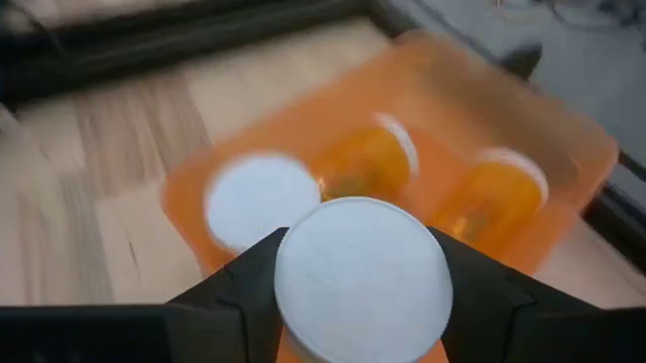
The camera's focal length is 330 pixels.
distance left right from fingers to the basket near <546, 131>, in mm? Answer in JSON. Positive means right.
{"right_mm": 163}
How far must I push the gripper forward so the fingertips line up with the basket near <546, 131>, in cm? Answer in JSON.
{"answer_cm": 15.4}
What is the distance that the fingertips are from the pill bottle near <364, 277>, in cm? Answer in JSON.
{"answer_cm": 3.0}
